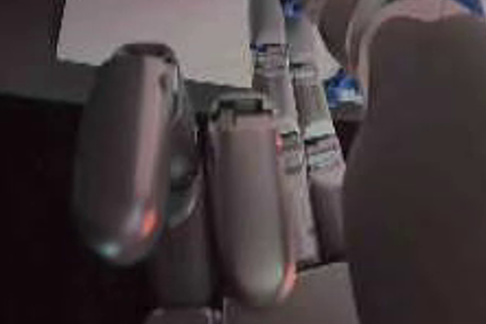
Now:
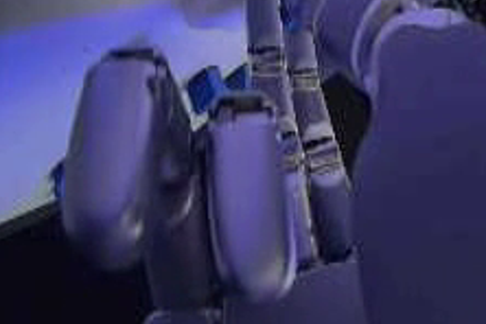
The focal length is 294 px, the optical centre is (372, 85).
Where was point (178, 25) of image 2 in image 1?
out of view
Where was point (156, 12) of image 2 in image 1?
out of view
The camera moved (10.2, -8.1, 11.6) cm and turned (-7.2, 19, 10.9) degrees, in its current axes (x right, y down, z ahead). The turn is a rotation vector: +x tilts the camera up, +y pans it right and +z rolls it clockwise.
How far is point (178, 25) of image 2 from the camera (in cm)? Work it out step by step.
In image 1: out of view, so can't triangulate
Depth ≈ 11.5 cm
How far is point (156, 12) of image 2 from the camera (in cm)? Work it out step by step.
In image 1: out of view, so can't triangulate
Depth ≈ 9.8 cm
